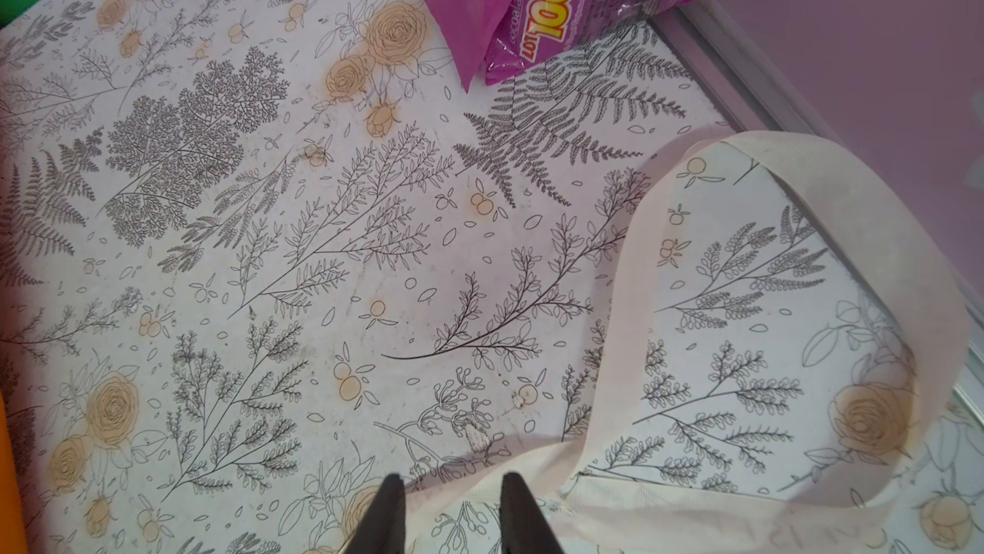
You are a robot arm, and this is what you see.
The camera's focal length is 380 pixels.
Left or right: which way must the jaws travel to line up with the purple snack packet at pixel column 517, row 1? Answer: right
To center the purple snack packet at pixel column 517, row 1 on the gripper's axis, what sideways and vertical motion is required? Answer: right by 1.3 in; up by 4.5 in
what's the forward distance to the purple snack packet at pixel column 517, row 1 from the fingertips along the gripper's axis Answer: approximately 5.7 in
